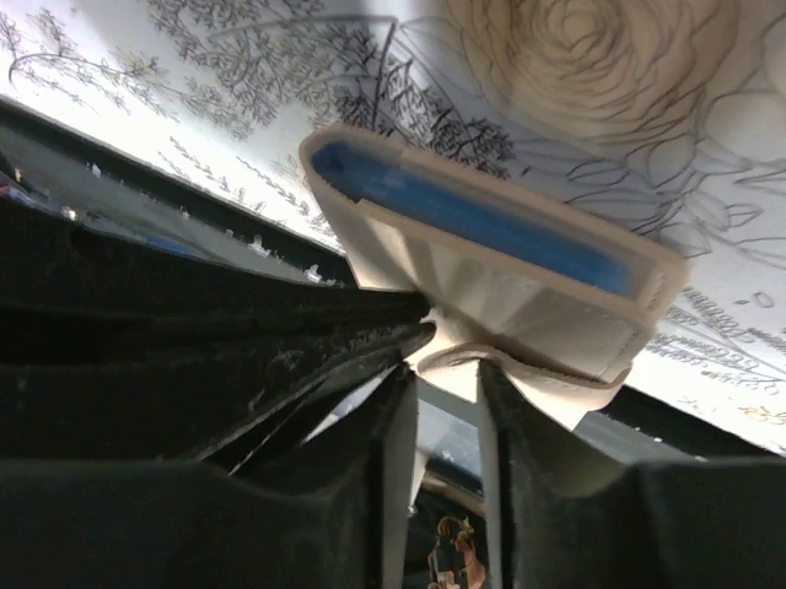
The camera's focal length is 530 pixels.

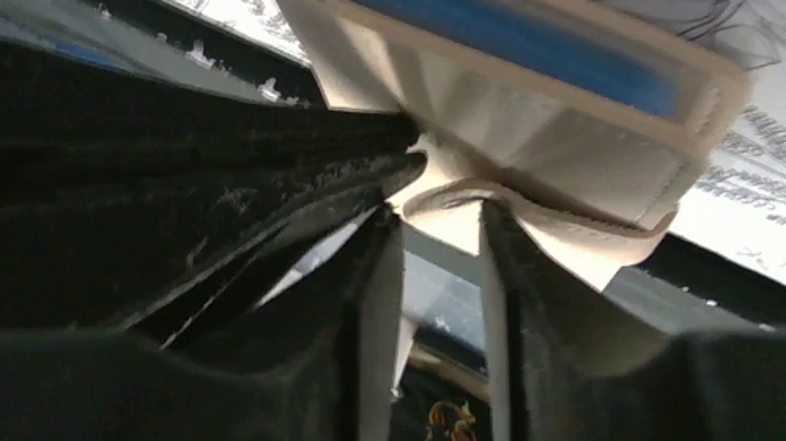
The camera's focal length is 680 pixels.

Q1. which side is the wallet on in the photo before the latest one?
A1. right

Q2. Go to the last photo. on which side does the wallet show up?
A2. right

